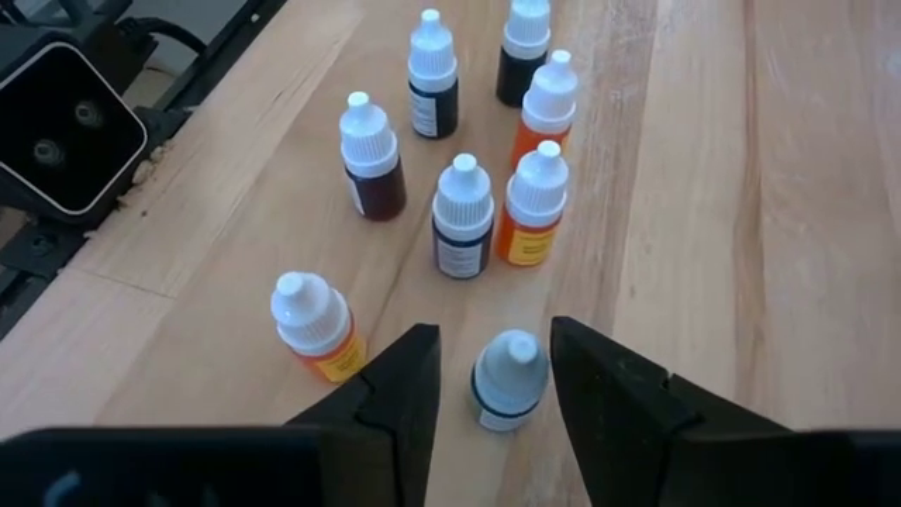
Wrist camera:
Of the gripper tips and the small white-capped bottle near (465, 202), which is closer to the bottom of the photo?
The gripper tips
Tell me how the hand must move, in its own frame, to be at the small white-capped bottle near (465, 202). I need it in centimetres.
Left: 0.7cm / up: 2.6cm / forward: 2.4cm
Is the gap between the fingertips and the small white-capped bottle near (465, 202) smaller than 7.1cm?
Yes
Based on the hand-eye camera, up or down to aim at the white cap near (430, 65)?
Up
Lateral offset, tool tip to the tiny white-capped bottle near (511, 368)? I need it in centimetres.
Right: 0.2cm
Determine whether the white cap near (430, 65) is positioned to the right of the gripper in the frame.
No
